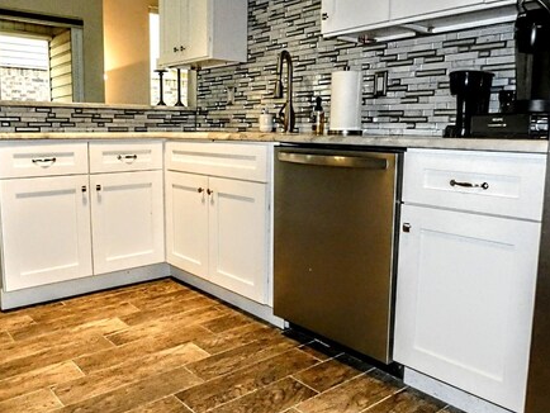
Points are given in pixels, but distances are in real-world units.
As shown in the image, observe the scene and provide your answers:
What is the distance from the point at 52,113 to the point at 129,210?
83cm

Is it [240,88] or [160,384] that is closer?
[160,384]

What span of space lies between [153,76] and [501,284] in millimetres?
4758

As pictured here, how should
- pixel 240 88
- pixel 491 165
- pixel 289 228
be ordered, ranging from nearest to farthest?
pixel 491 165, pixel 289 228, pixel 240 88

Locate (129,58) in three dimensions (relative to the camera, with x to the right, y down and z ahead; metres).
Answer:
(-1.63, -1.66, 5.32)

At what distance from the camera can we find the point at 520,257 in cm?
146

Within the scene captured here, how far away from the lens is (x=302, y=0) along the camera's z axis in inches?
106

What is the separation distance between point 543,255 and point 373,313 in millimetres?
678

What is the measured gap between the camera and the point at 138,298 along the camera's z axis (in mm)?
2642

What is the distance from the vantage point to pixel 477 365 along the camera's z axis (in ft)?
5.23

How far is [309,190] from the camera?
201 cm

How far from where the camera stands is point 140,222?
110 inches

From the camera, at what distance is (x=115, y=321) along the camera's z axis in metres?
2.33

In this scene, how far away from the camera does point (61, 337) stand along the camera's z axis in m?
2.13

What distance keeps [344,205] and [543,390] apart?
2.77 feet

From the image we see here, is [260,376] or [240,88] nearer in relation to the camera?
[260,376]

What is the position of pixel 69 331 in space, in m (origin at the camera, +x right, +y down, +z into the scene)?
(-0.95, 0.58, 2.20)

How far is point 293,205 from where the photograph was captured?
6.89 ft

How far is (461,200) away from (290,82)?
1.32 m

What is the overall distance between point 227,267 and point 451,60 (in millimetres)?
1412

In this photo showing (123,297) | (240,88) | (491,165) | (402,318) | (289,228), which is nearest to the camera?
(491,165)

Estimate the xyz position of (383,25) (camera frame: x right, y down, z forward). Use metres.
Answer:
(0.45, -0.75, 2.06)

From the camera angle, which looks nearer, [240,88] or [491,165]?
[491,165]
